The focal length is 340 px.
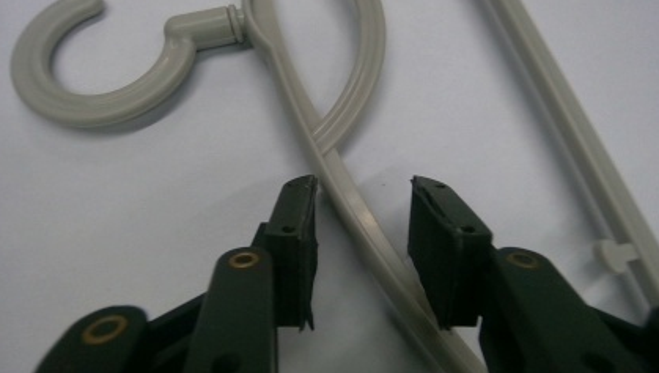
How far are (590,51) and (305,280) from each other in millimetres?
152

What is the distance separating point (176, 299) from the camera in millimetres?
101

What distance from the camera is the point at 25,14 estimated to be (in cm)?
13.5

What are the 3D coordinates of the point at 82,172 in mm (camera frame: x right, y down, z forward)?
(-83, -5, 113)

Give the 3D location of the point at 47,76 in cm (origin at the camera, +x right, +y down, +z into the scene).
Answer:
(-10.2, -4.0, 12.2)

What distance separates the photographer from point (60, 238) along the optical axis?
0.346 feet

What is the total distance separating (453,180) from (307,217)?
0.212ft

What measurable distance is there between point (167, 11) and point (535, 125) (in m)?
0.151

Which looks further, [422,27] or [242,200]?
[422,27]

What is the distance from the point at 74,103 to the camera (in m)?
0.118

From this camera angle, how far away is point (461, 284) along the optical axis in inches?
2.72

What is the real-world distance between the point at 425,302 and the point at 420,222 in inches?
0.89

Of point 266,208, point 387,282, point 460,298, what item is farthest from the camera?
point 266,208

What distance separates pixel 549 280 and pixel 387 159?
0.221 ft

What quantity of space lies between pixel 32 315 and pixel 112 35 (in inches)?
4.05

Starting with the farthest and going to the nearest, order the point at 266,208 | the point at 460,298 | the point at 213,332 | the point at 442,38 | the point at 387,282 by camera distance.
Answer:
the point at 442,38
the point at 266,208
the point at 387,282
the point at 460,298
the point at 213,332

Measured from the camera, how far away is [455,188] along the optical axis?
11.7 centimetres

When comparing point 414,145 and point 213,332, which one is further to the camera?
point 414,145

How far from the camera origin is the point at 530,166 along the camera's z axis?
0.397ft

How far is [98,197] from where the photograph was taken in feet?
0.363

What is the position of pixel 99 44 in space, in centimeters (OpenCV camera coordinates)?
(-8.9, -5.5, 13.1)

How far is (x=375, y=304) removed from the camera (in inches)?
3.99

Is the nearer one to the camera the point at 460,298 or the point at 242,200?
the point at 460,298
